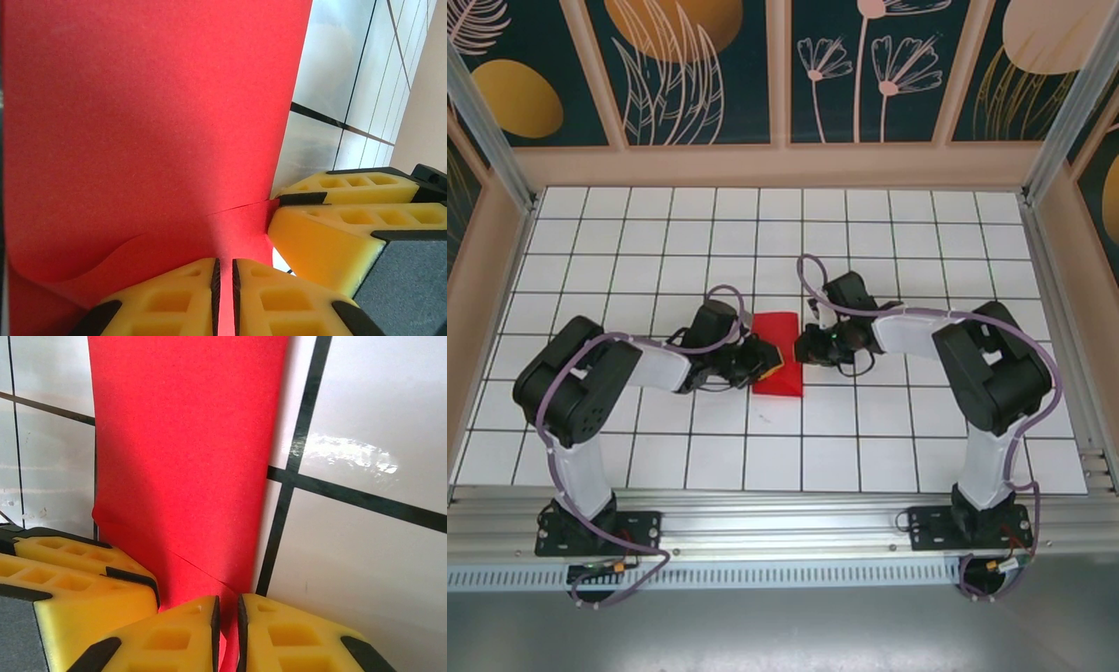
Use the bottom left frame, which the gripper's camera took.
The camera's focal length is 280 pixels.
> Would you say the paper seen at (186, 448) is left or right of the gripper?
Left.
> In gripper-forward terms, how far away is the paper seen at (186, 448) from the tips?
1.2 inches.
